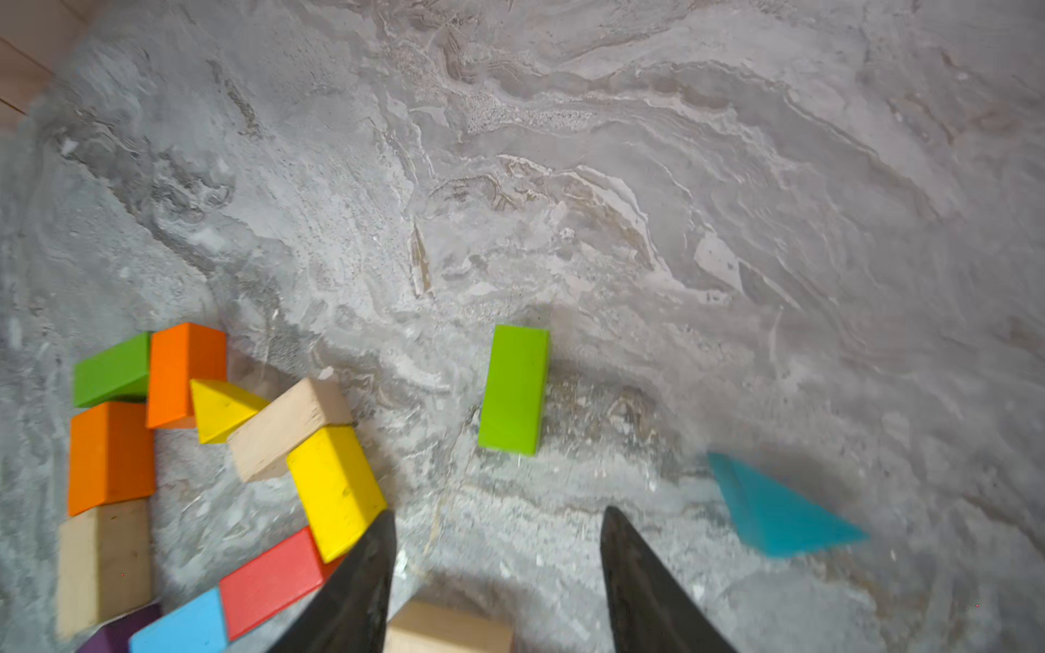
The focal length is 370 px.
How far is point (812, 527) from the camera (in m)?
0.150
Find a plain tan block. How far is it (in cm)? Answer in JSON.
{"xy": [310, 406], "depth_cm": 20.9}
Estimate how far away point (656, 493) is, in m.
0.190
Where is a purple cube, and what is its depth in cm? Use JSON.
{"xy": [139, 617], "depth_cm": 21.6}
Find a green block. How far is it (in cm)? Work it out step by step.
Position in the image: (513, 402)
Endpoints: (486, 386), (544, 393)
Span in the image = sqrt((544 - 486)**2 + (393 - 386)**2) = 58 px
True span ~ 3.0 cm
Distance = focal length * true span / span in the image = 370 * 3.0 / 58 = 19.1 cm
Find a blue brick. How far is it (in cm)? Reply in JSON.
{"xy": [190, 631], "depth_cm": 19.2}
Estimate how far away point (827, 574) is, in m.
0.168
